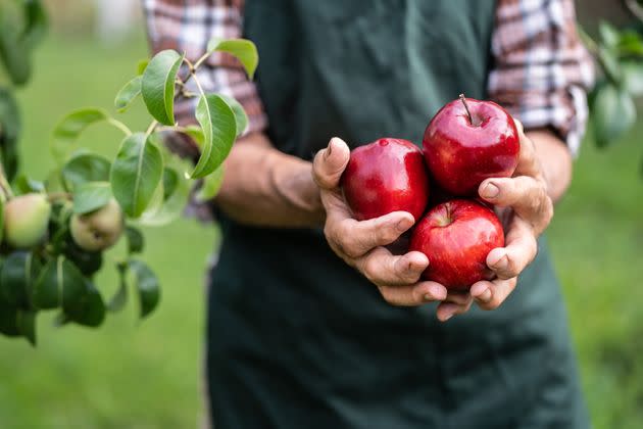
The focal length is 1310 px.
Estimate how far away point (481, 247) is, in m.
1.033
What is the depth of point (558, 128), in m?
1.297
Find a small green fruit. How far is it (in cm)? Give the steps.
Pixel: (27, 220)
Edge pixels: (15, 247), (37, 194)
Apparent span = √((37 − 15)² + (247 − 194)²) = 57 px
Actual span ≈ 4.8 cm
Depth = focal length × actual span ÷ apparent span = 1310 × 4.8 ÷ 57 = 110.3 cm
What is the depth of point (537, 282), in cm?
133.2
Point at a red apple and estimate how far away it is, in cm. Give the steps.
Pixel: (471, 145)
Edge pixels: (431, 173), (510, 116)
Apparent span = √((510 − 431)² + (173 − 116)²) = 97 px
Actual span ≈ 7.8 cm
Depth = focal length × actual span ÷ apparent span = 1310 × 7.8 ÷ 97 = 105.3 cm
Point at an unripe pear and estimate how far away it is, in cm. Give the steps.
Pixel: (98, 227)
Edge pixels: (73, 240), (121, 213)
Apparent span = √((121 − 73)² + (240 − 213)²) = 55 px
Actual span ≈ 4.7 cm
Depth = focal length × actual span ÷ apparent span = 1310 × 4.7 ÷ 55 = 111.9 cm
